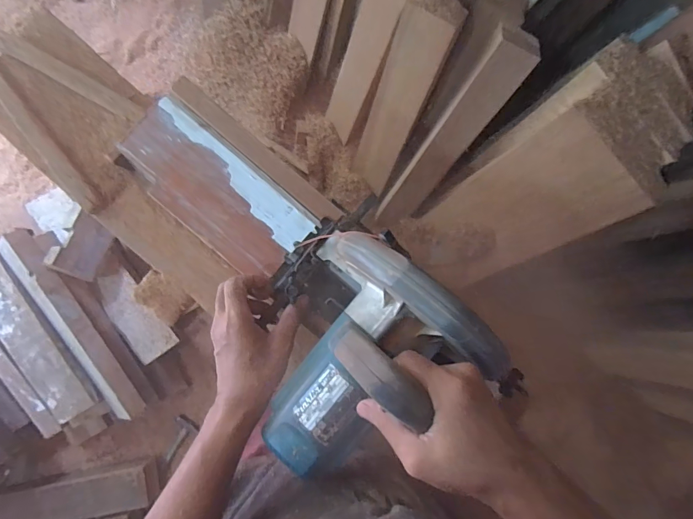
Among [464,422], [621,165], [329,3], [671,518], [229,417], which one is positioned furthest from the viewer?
[671,518]

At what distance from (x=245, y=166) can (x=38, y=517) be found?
1.25 m

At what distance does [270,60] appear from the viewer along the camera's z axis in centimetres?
95.8

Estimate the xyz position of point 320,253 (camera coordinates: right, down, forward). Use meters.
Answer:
(-0.029, -0.006, 0.436)

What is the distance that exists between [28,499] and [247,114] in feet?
4.01

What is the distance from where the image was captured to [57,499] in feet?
3.57

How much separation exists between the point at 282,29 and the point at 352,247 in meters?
0.76

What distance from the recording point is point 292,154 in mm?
1066

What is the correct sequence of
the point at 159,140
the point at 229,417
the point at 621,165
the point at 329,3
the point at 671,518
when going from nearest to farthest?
the point at 229,417 → the point at 159,140 → the point at 621,165 → the point at 329,3 → the point at 671,518

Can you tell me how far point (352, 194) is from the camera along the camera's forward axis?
3.453 feet

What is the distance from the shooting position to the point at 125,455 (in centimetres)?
118.6

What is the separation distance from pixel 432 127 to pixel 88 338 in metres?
0.98

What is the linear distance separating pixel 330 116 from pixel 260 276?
2.224 ft

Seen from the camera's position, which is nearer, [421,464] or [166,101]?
[421,464]

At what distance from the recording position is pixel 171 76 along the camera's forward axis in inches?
44.75

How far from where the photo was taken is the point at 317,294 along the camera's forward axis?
0.48 m

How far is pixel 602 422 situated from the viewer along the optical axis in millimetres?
1371

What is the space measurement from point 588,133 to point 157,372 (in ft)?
3.88

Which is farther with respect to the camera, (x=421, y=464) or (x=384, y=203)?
(x=384, y=203)

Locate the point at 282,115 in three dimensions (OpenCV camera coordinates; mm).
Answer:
(-171, -383, 1048)

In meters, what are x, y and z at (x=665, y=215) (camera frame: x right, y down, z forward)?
(0.700, -0.097, 0.863)

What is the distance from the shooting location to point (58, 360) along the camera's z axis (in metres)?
1.00

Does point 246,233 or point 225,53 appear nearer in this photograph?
point 246,233
